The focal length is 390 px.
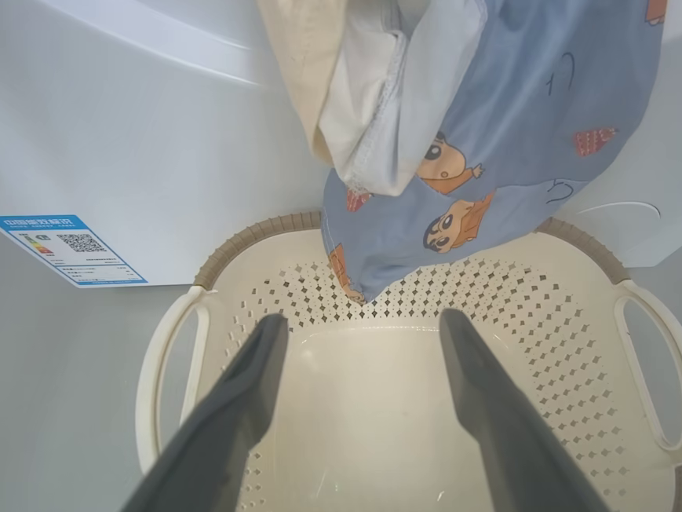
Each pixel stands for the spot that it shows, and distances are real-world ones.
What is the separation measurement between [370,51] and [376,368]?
11.08 inches

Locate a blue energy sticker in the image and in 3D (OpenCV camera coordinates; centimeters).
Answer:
[65,249], at (-21.6, -0.5, 31.5)

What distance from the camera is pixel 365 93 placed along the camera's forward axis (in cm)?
13.8

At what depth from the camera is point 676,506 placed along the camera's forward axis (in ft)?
0.584

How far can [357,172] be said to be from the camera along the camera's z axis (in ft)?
0.502

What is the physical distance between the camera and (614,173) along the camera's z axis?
0.249 m

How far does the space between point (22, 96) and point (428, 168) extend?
0.203m

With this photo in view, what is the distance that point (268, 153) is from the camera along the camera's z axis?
0.233 m

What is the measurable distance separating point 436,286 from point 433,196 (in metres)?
0.161

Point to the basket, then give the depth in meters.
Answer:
[250, 235], 0.263 meters

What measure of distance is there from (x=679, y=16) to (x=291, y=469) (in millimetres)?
383

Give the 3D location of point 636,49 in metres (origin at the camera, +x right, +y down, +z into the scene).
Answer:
(0.128, -0.090, 0.153)

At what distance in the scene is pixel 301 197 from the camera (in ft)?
0.880

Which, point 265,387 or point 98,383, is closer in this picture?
point 265,387

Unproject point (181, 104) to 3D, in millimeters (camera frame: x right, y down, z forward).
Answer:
(-82, -78, 203)

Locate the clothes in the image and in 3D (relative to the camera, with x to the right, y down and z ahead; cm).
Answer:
(516,96), at (7.4, -6.8, 15.7)

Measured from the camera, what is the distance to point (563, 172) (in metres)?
0.210

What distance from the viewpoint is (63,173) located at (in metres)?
0.242

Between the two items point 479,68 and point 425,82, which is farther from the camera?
point 479,68
